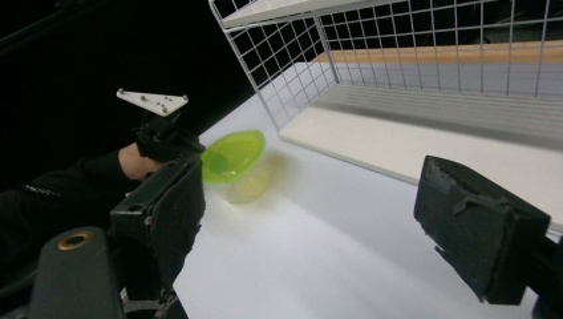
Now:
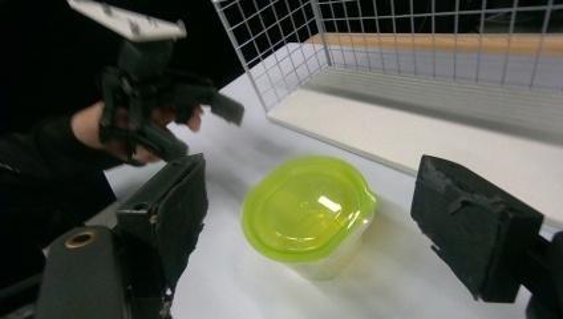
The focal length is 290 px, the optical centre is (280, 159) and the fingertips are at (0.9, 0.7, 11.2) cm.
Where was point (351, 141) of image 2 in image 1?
[361, 156]
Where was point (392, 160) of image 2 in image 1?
[402, 173]
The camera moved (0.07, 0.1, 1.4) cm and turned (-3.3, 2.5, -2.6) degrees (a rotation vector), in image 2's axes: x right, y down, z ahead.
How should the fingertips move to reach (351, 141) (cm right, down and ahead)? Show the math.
Same point in image 1: (361, 156)
Lens distortion: small
Without the rotation = (361, 156) rotated by (3.3, -2.5, 2.6) degrees = (348, 143)
Parallax in x = 348 - 351 = -3 px, too small to triangulate
Estimated depth ≈ 34.0 cm
Right of the camera = (x - centre x) × depth / focal length = (351 - 280) × 34.0 / 290 = 8.3 cm
Down from the camera = (y - centre y) × depth / focal length = (141 - 159) × 34.0 / 290 = -2.1 cm
From the fingertips = (right, down, depth) - fingertips = (8.3, -2.1, 34.0) - (0.9, 0.7, 11.2) = (7.4, -2.8, 22.8) cm
Would closing now pinch that exact spot? no
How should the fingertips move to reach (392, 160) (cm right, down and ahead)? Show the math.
Same point in image 1: (402, 173)
Lens distortion: small
Without the rotation = (402, 173) rotated by (3.3, -2.5, 2.6) degrees = (387, 161)
Parallax in x = 387 - 392 = -5 px, too small to triangulate
Estimated depth ≈ 29.7 cm
Right of the camera = (x - centre x) × depth / focal length = (392 - 280) × 29.7 / 290 = 11.5 cm
Down from the camera = (y - centre y) × depth / focal length = (160 - 159) × 29.7 / 290 = 0.1 cm
From the fingertips = (right, down, depth) - fingertips = (11.5, 0.1, 29.7) - (0.9, 0.7, 11.2) = (10.6, -0.6, 18.5) cm
Would closing now pinch that exact spot? no
